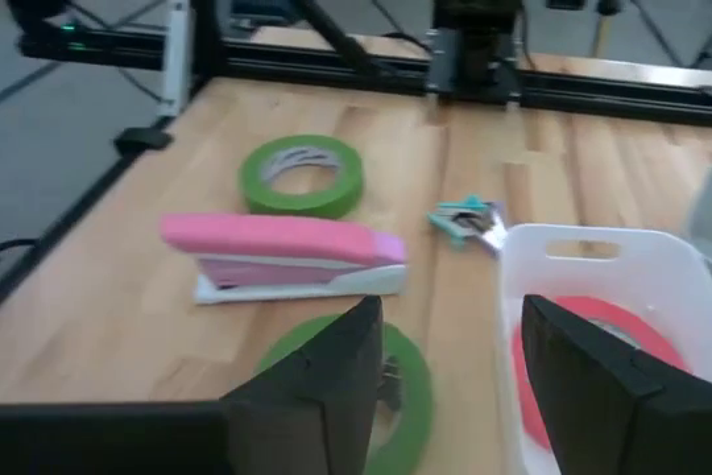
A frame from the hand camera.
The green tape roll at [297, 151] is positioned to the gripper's left.
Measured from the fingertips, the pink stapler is twenty-three centimetres away.
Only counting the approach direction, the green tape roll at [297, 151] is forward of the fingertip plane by thirty-six centimetres.
